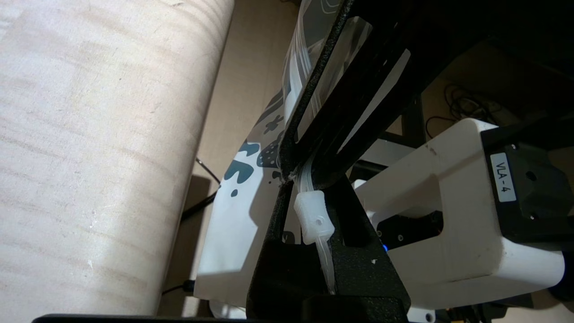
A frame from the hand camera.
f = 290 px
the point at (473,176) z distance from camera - 25 cm
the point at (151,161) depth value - 21 cm
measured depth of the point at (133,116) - 21 cm
